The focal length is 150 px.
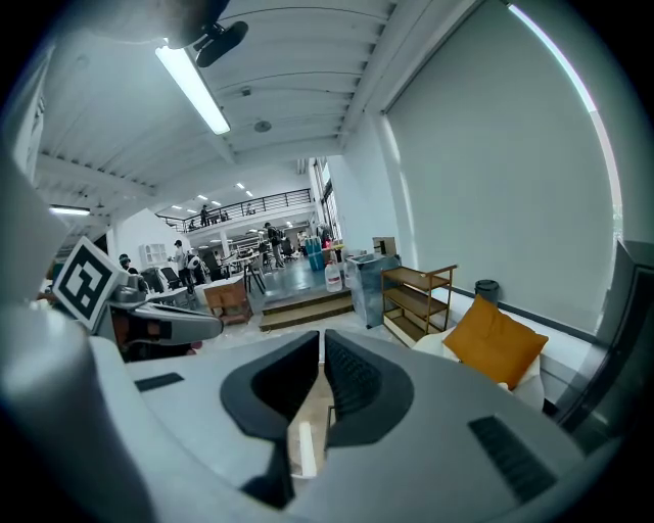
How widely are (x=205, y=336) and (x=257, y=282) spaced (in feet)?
9.963

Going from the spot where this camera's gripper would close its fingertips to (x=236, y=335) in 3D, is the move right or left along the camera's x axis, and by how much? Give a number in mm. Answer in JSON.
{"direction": "left", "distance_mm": 1346}

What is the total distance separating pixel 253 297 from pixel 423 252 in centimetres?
301.0

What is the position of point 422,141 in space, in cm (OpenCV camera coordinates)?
(92.5, -111.0, 113.6)

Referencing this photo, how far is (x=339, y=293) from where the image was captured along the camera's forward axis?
8.181 ft

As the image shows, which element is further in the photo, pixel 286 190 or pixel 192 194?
pixel 286 190

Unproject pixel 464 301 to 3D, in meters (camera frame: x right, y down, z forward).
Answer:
(1.232, 0.404, 1.078)

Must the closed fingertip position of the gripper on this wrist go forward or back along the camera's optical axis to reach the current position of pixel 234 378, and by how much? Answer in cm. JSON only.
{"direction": "back", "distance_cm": 5.1}

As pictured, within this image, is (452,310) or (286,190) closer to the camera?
(452,310)

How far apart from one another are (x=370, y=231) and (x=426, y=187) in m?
1.127

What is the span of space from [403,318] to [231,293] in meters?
2.457

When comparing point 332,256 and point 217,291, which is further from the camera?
point 332,256

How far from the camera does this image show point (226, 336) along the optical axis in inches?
77.64

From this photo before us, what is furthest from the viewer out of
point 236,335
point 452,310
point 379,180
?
point 236,335

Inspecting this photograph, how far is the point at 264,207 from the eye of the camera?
4195mm

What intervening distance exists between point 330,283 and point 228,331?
1876 mm

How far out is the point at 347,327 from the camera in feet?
5.947

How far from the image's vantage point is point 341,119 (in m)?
1.879

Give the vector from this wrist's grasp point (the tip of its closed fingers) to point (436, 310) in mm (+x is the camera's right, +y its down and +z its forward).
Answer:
(870, 365, 915)

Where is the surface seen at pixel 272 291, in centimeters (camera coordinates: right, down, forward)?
(-112.6, 73.0, 307.5)

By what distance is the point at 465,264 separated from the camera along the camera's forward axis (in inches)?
42.06

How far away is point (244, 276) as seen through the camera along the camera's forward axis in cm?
265.1

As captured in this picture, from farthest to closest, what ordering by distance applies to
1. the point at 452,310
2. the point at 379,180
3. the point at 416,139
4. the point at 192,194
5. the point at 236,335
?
the point at 192,194
the point at 236,335
the point at 379,180
the point at 416,139
the point at 452,310

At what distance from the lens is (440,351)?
0.798 m

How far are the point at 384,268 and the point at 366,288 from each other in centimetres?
30.1

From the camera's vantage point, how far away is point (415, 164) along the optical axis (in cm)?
134.2

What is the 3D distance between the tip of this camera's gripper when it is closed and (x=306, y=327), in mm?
2108
